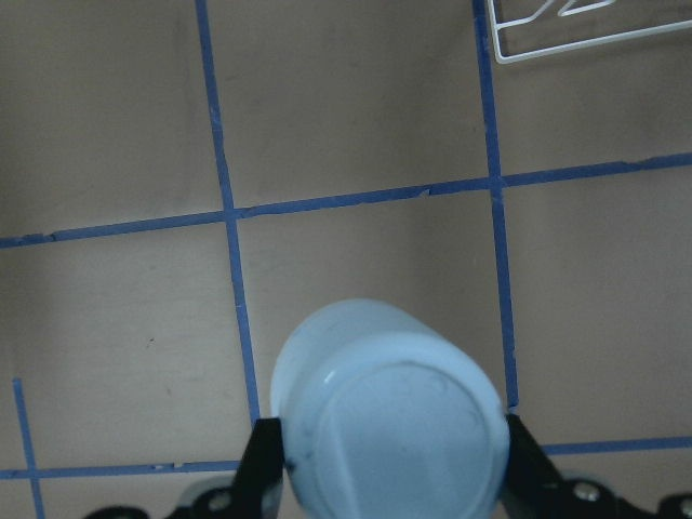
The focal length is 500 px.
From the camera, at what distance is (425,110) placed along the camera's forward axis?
430 millimetres

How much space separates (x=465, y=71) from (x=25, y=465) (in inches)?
22.89

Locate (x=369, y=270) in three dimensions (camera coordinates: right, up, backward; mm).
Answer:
(19, -10, -452)

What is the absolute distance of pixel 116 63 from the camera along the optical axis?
461 mm

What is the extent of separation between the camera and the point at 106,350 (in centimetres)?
49.5

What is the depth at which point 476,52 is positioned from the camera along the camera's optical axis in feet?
1.374

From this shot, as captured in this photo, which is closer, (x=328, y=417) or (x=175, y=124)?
(x=328, y=417)

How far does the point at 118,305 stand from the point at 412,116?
0.329 m

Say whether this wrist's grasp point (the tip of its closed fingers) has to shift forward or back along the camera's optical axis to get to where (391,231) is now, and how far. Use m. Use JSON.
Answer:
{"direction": "forward", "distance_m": 0.285}

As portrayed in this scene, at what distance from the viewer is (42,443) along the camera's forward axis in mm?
515

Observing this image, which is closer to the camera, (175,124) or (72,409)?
(175,124)

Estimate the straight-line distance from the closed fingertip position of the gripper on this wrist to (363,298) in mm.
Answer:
296

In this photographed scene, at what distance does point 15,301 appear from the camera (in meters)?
0.502

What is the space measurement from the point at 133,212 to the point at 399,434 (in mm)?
414

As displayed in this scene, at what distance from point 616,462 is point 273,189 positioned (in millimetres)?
390

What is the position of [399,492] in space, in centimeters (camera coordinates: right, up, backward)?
(1.4, -6.2, -13.3)

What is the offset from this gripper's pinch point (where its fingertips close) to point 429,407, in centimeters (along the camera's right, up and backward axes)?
(1.0, 1.8, 2.6)

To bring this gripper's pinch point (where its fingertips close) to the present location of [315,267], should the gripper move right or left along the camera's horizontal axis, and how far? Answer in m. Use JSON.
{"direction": "left", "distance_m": 0.042}

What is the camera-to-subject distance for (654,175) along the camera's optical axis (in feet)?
1.350

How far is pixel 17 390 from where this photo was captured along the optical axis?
1.681ft

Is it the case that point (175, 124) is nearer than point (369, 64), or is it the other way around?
point (369, 64)

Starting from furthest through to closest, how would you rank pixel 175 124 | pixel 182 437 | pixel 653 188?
pixel 182 437
pixel 175 124
pixel 653 188

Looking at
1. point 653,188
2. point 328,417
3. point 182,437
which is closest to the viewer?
point 328,417

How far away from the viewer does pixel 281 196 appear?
1.491 ft

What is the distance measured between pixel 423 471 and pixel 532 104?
0.364m

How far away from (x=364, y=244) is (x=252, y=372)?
0.533 ft

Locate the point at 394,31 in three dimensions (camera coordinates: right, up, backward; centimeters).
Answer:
(3.9, 19.3, -42.6)
